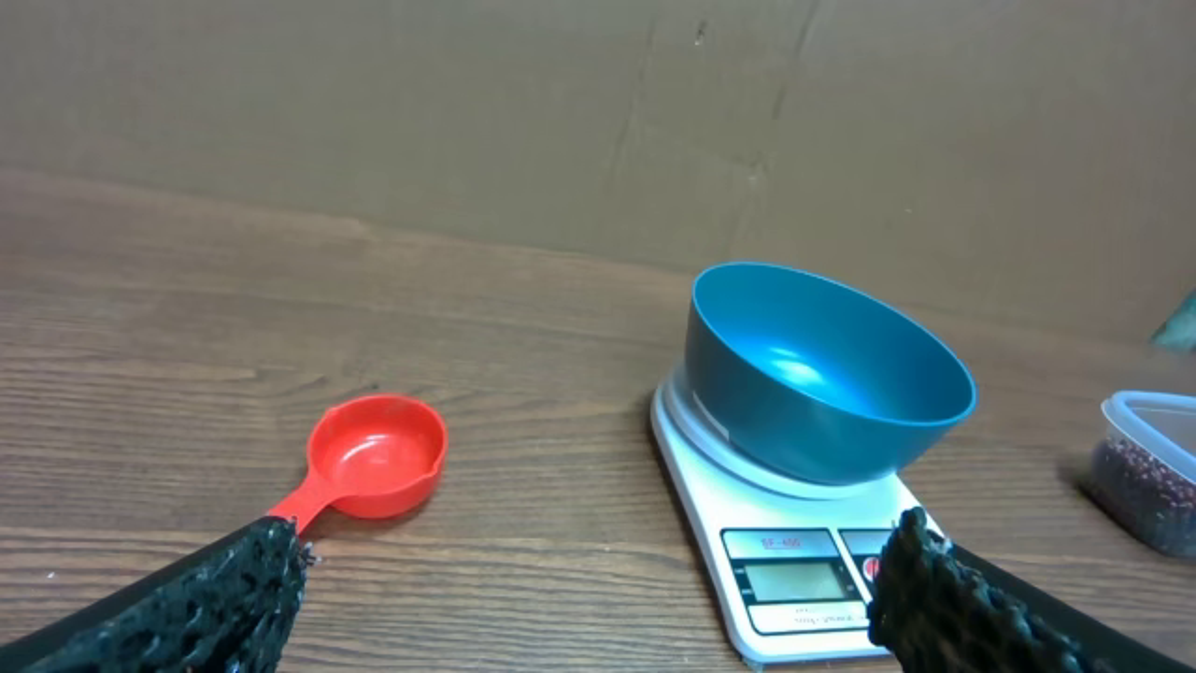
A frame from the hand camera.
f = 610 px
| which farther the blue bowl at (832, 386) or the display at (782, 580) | The blue bowl |
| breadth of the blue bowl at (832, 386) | 0.137m |
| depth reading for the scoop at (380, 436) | 0.316m |
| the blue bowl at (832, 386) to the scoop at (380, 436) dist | 0.298m |
